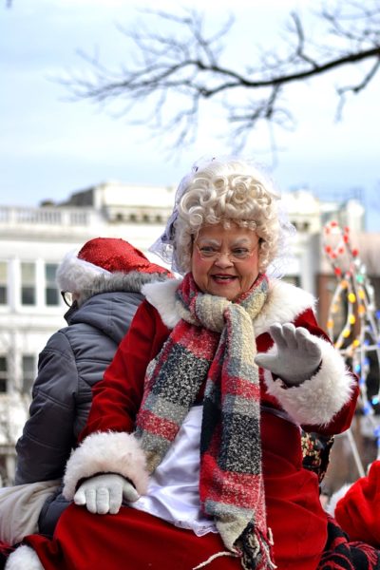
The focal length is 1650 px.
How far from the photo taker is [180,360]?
4.94 metres

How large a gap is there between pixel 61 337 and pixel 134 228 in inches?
1927

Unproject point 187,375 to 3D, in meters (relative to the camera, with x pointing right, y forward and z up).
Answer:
(-0.01, 4.94, -0.27)

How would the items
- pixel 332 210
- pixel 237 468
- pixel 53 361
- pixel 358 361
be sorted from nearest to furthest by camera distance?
pixel 237 468 → pixel 53 361 → pixel 358 361 → pixel 332 210

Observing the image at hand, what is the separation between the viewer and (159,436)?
4.90m

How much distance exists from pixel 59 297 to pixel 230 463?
48928mm

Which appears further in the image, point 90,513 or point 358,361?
point 358,361

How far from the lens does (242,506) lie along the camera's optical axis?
15.4ft

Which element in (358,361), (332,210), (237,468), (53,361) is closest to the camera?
(237,468)

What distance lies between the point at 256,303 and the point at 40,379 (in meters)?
1.02

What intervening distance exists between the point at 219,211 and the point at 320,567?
1146 millimetres

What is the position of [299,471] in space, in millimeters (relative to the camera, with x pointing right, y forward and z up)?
(333, 5005, -566)

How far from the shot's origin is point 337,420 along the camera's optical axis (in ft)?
16.2

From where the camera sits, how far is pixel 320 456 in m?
5.83

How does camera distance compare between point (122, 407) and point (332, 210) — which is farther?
point (332, 210)

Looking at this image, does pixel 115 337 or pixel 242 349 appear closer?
pixel 242 349

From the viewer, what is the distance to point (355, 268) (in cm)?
1157

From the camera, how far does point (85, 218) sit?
54531mm

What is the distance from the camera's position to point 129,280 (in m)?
6.21

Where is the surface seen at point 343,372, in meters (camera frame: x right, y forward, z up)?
(0.45, 4.88, -0.26)

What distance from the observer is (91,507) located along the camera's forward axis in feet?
15.4

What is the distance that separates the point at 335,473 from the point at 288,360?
28995 millimetres

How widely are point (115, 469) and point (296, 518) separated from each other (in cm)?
56
